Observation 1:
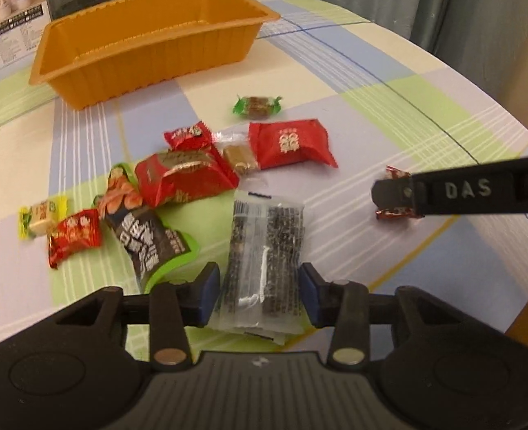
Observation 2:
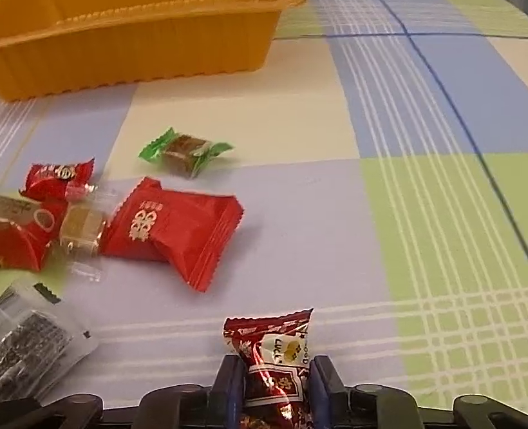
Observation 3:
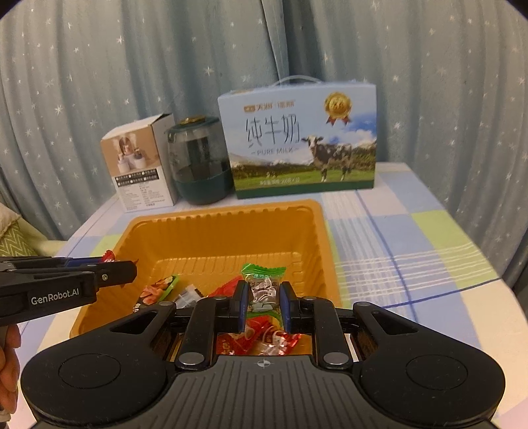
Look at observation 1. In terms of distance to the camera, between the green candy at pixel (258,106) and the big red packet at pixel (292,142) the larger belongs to the green candy.
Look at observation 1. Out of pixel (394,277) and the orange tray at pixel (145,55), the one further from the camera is the orange tray at pixel (145,55).
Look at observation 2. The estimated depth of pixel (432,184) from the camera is 24.3cm.
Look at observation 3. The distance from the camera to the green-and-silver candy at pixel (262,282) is 14.2cm.
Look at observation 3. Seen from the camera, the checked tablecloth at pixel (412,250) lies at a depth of 30.1cm.
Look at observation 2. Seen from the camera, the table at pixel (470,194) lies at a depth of 23.6cm.
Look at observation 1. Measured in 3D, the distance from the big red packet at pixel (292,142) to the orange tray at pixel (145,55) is 17.4cm.
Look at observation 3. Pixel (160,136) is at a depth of 43.6cm.
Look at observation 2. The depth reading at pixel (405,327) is 18.2cm.
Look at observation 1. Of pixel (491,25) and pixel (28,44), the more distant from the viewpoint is pixel (491,25).
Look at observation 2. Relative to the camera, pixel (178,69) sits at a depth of 33.3cm.
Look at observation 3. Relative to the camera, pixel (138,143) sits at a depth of 41.8cm.
